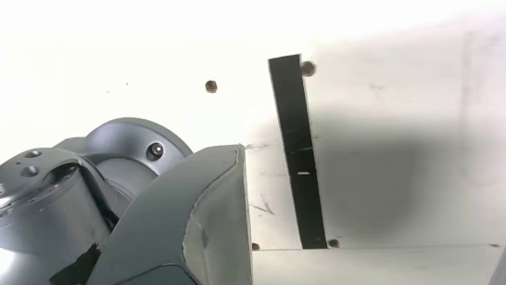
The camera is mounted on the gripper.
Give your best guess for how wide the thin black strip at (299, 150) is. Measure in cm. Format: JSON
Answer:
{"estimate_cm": 1.9}
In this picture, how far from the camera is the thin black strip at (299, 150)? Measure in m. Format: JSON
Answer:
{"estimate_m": 0.250}
